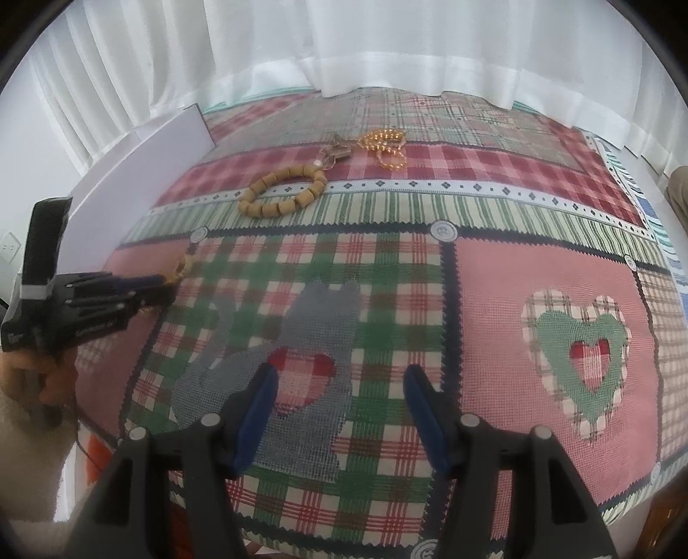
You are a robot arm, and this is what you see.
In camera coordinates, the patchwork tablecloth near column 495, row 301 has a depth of 7 inches.
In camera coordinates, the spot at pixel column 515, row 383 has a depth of 5 inches.
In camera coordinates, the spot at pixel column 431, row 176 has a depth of 10 inches.
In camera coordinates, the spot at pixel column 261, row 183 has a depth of 10 inches.
